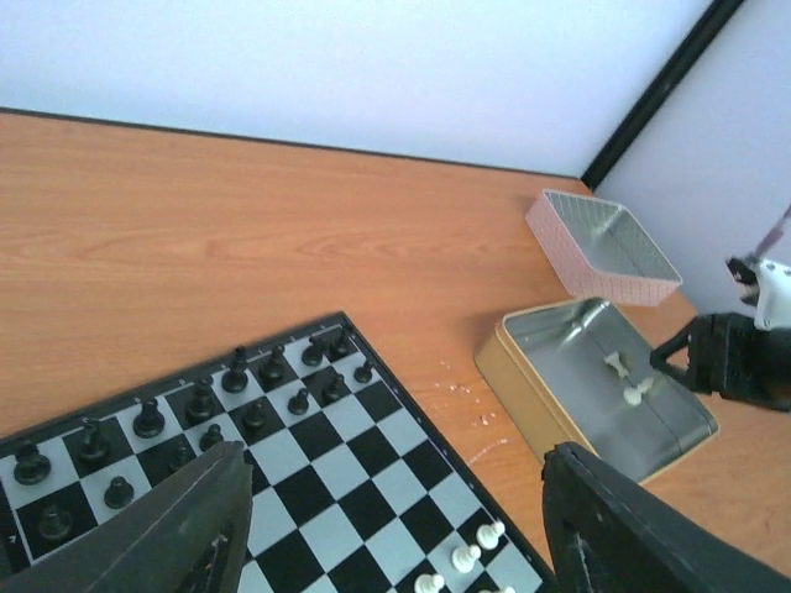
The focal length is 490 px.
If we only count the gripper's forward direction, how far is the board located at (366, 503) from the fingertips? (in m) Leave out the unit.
0.173
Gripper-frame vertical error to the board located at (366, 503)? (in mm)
down 199
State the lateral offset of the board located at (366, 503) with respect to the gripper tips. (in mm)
left 21
